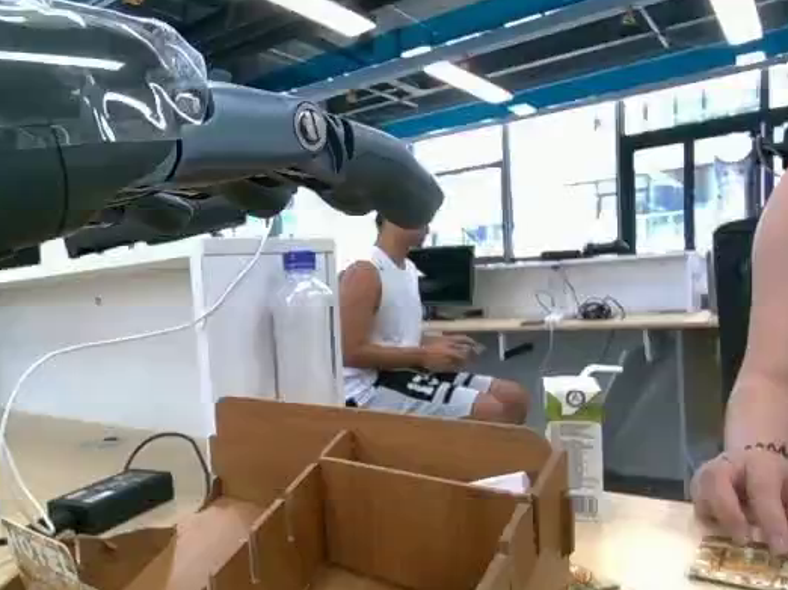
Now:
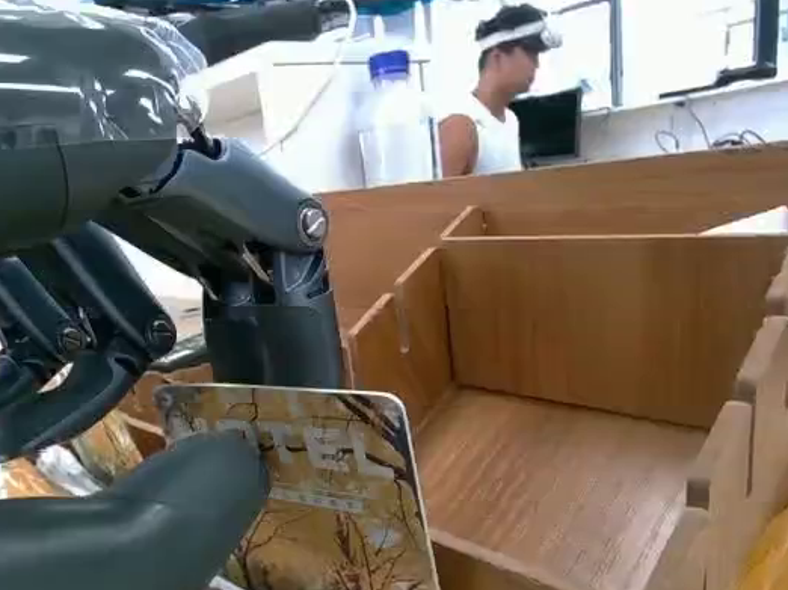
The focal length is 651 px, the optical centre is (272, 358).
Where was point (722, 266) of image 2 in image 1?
[485, 508]
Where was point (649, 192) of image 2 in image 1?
[454, 442]
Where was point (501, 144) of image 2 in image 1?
[403, 289]
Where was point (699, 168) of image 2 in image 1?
[481, 434]
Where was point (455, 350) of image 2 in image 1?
[327, 538]
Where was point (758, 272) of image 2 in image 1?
[503, 516]
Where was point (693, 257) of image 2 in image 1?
[469, 499]
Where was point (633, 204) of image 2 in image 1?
[445, 448]
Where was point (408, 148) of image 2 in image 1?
[312, 326]
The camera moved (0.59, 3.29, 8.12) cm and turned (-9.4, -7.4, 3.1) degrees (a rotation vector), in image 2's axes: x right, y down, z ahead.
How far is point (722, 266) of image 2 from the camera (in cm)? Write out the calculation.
Same point in image 1: (485, 508)
Lens distortion: small
With the camera's turn undone = (485, 508) rotated by (9.4, 7.4, -3.1) degrees = (582, 389)
Disparity in x = 582 - 722 = -140 px
Pixels from centre = 582 - 272 = 310 px
Depth = (focal length * move right - pixels from centre * move ahead) / disparity = (651 * 0.59 - 310 * 8.12) / (-140) = (384.09 - 2517.2) / (-140) = -2133.11 / (-140) = 15.2 cm
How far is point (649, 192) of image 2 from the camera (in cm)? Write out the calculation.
Same point in image 1: (454, 442)
Lens distortion: small
With the camera's turn undone = (454, 442) rotated by (9.4, 7.4, -3.1) degrees = (549, 323)
Disparity in y = 323 - 192 = 131 px
Pixels from centre = 323 - 358 = -35 px
Depth = (focal length * move down - pixels from centre * move ahead) / disparity = (651 * 3.29 - (-35) * 8.12) / 131 = (2141.79 - (-284.2)) / 131 = 2425.99 / 131 = 18.5 cm
